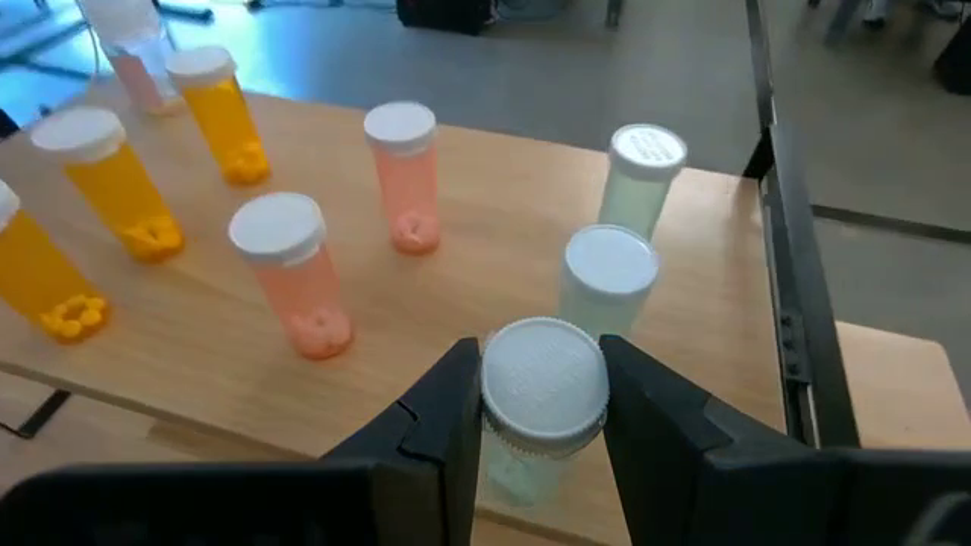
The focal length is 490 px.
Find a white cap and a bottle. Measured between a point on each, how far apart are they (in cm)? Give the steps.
White cap: at (543, 366), depth: about 9.5 cm
Bottle: at (79, 135), depth: about 16.9 cm
Gap across the image: about 16.7 cm
Depth gap = 16.9 - 9.5 = 7.4 cm
Straight-line distance = sqrt(gap across the image^2 + depth gap^2) = sqrt(16.7^2 + 7.4^2) = 18.3 cm
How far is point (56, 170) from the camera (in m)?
0.248
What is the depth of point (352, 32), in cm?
253.2
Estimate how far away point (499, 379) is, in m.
0.093
